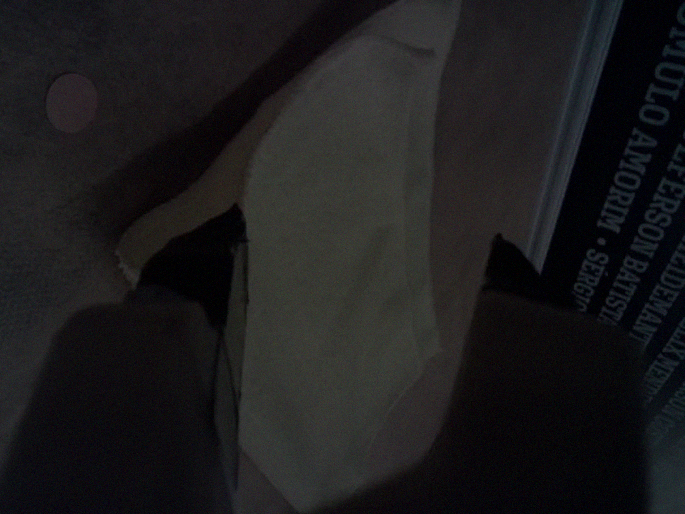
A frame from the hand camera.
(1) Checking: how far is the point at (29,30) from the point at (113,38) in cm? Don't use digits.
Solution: two centimetres
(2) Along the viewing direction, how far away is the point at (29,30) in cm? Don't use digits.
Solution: ten centimetres
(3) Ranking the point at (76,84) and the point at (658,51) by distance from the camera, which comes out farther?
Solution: the point at (658,51)
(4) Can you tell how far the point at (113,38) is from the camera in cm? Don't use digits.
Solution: eleven centimetres
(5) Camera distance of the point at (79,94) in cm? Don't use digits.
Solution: eleven centimetres
